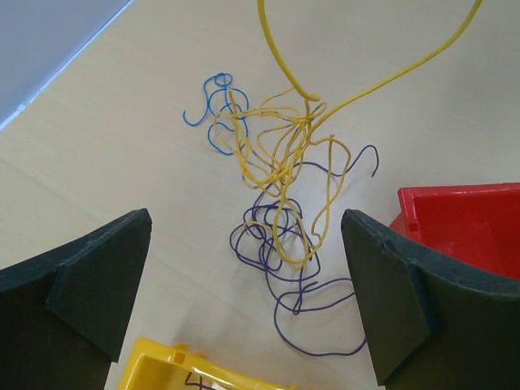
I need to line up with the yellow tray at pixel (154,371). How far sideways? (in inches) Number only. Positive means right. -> -3.0
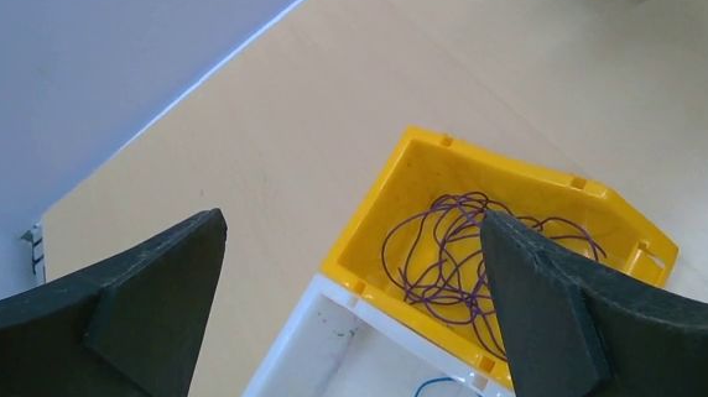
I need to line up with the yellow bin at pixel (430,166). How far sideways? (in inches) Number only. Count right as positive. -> 1.9
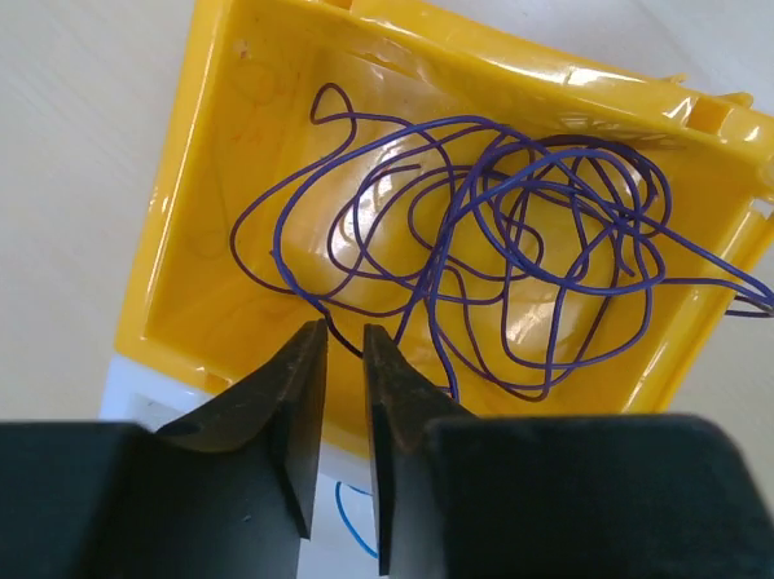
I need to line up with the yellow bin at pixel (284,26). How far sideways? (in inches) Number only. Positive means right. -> -0.7
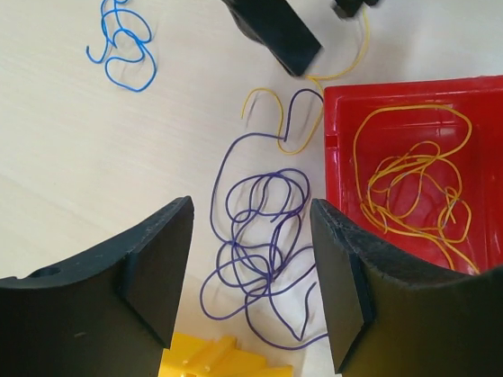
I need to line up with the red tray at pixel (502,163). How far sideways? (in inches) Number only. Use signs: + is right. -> 6.2
